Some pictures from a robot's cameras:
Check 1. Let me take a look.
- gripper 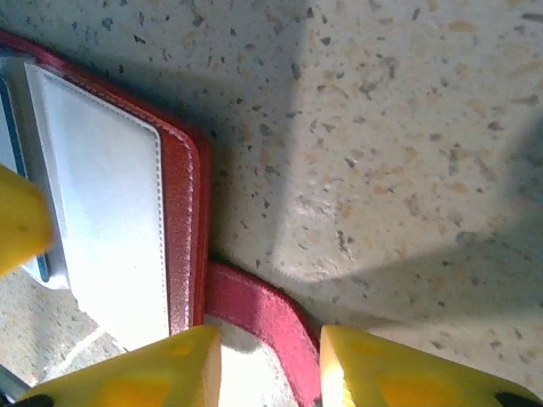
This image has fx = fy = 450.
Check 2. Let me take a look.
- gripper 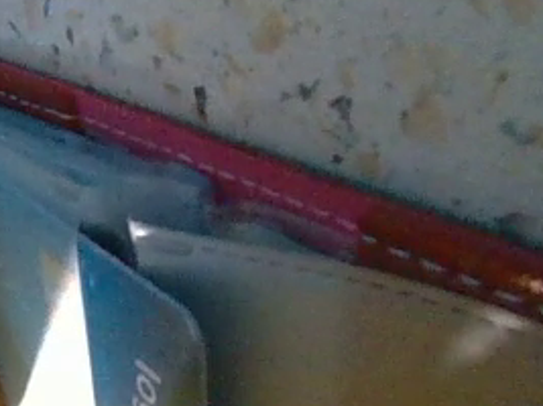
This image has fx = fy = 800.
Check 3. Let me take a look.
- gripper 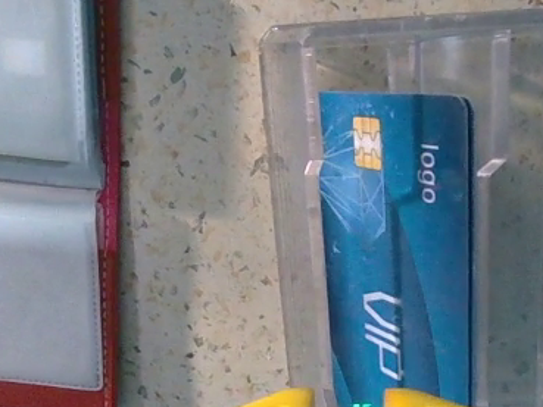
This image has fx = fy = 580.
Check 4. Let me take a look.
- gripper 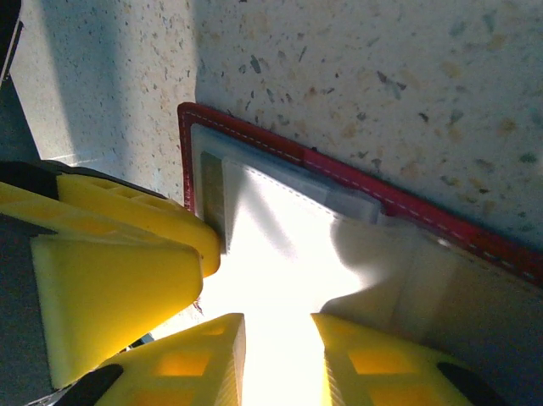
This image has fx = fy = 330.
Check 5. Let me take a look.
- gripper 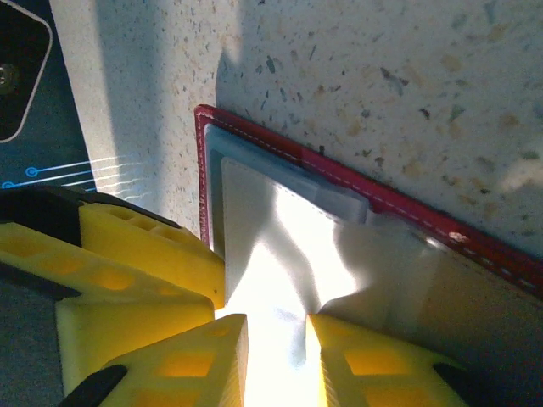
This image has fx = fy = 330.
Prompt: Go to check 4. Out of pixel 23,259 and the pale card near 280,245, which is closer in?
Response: Pixel 23,259

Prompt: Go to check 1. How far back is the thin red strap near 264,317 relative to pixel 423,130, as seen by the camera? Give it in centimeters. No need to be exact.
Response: Around 5 centimetres

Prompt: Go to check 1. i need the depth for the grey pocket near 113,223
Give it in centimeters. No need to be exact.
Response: Around 13 centimetres

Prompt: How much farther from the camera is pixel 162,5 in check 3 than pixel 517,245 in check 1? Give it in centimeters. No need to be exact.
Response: 7 centimetres

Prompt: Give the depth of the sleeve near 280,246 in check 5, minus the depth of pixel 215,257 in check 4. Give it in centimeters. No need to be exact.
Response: -2 centimetres

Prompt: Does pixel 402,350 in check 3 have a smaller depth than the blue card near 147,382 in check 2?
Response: No

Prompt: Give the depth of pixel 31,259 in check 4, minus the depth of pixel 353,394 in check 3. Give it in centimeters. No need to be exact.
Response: -7 centimetres

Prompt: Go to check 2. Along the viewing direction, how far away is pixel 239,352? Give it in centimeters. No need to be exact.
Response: Around 8 centimetres

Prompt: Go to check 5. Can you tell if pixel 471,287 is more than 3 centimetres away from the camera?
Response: Yes

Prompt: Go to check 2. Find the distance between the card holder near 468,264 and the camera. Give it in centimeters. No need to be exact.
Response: Around 6 centimetres

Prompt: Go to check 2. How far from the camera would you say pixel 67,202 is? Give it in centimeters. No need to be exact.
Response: Around 8 centimetres

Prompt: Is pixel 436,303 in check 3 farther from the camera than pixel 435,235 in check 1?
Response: Yes

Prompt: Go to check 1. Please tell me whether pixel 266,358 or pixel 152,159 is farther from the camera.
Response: Pixel 266,358

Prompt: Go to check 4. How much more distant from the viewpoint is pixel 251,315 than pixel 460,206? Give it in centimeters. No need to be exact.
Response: Around 6 centimetres

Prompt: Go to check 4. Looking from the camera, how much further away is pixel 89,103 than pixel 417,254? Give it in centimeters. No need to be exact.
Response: Around 15 centimetres

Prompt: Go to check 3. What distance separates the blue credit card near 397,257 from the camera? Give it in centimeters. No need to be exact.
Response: Around 12 centimetres

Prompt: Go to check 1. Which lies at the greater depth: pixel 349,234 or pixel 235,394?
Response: Pixel 235,394

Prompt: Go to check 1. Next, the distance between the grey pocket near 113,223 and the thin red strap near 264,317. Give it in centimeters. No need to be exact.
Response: Around 5 centimetres

